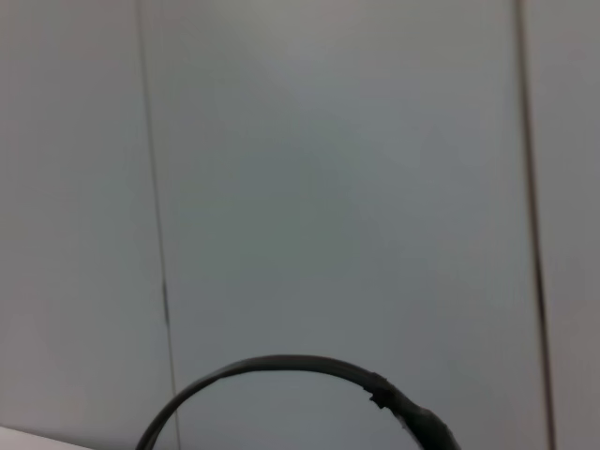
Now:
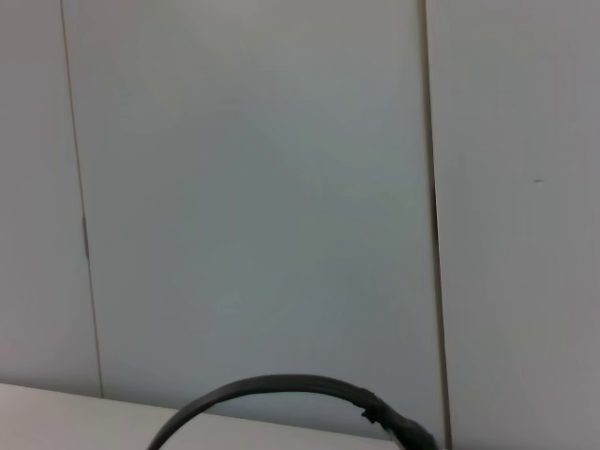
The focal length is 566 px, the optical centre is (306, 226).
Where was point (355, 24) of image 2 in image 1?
[447, 86]
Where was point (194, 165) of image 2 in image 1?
[274, 234]
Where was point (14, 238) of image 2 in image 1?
[99, 303]
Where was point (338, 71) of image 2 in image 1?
[428, 137]
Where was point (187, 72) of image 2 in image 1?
[266, 139]
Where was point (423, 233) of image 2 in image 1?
[533, 318]
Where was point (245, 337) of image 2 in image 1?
[329, 420]
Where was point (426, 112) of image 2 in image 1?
[532, 182]
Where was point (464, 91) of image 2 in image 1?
[579, 158]
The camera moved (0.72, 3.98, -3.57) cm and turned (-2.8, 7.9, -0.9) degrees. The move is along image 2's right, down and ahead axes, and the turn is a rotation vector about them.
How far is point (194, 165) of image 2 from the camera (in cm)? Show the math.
Same point in image 1: (274, 234)
Lens distortion: small
Corrected for the turn = (274, 234) rotated by (2.8, -7.9, 0.9) degrees = (195, 205)
Disparity in y = 205 - 165 = 40 px
Pixels from centre = 205 - 226 = -21 px
Depth = (focal length × move down - pixels from centre × move ahead) / disparity = (566 × 3.98 - (-21) × (-3.57)) / 40 = (2252.68 - 74.97) / 40 = 2177.71 / 40 = 54.4 cm
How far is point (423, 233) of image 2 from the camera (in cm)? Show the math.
Same point in image 1: (533, 318)
Lens distortion: small
Corrected for the turn = (533, 318) rotated by (2.8, -7.9, 0.9) degrees = (444, 289)
Disparity in y = 289 - 233 = 56 px
Pixels from centre = 289 - 226 = 63 px
Depth = (focal length × move down - pixels from centre × move ahead) / disparity = (566 × 3.98 - 63 × (-3.57)) / 56 = (2252.68 - (-224.91)) / 56 = 2477.59 / 56 = 44.2 cm
